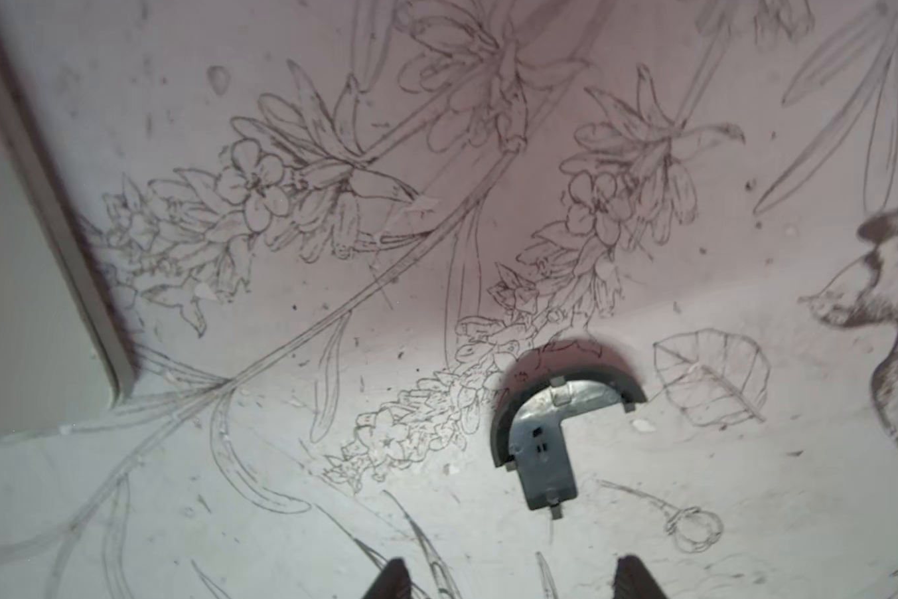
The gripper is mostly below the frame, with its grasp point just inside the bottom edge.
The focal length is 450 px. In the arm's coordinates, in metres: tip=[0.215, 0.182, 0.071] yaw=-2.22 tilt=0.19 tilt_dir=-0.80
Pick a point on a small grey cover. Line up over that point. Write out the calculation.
Small grey cover: pixel (559, 422)
Going straight down, the gripper lands at: (511, 435)
Offset right in the image ≈ 0.017 m
Offset up in the image ≈ 0.003 m
Image right, in the arm's axes = (cos(yaw), sin(yaw)) = (cos(-2.22), sin(-2.22)) = (-0.605, -0.797)
Image up, in the arm's axes = (-sin(yaw), cos(yaw)) = (0.797, -0.605)
Move = offset right × image right + offset up × image up = 0.017 × (-0.605, -0.797) + 0.003 × (0.797, -0.605) = (-0.008, -0.015) m
Target = tip + move = (0.215, 0.182) + (-0.008, -0.015) = (0.207, 0.167) m
Distance to move = √((-0.008)² + (-0.015)²) = 0.017 m
Lined up already (within 0.02 m)? 0.017 < 0.02, so yes
